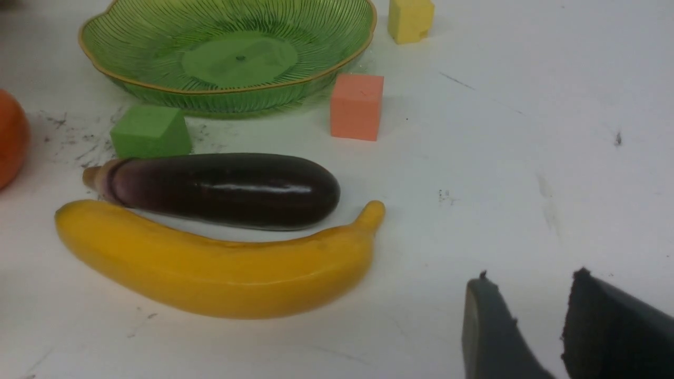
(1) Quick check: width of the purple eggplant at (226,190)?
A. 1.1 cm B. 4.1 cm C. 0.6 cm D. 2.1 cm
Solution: B. 4.1 cm
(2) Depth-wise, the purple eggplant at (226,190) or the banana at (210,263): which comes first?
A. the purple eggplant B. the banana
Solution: B. the banana
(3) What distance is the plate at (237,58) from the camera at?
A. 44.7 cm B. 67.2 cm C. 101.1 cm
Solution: A. 44.7 cm
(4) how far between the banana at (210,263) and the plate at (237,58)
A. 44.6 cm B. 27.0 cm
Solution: B. 27.0 cm
